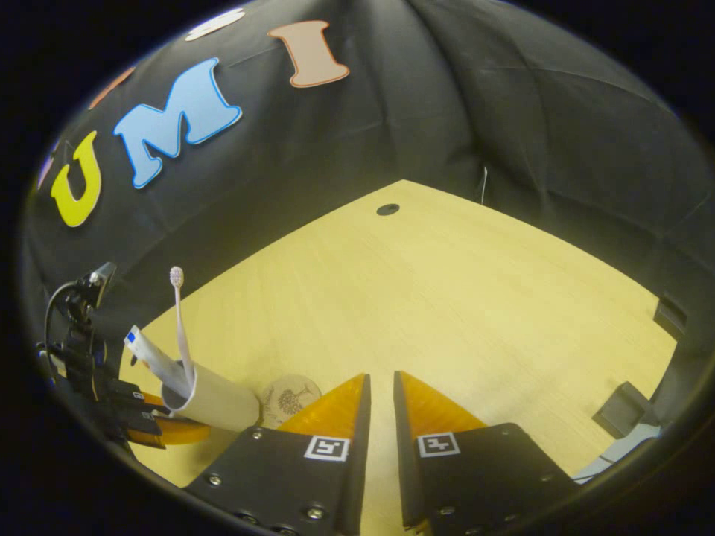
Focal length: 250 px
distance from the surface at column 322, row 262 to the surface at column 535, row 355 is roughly 36 cm
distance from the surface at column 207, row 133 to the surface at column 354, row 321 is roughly 55 cm
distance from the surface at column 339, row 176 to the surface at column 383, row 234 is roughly 27 cm
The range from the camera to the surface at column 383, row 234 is 43 cm.
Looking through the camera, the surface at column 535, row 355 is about 16 cm away.
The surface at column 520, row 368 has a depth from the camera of 16 cm.
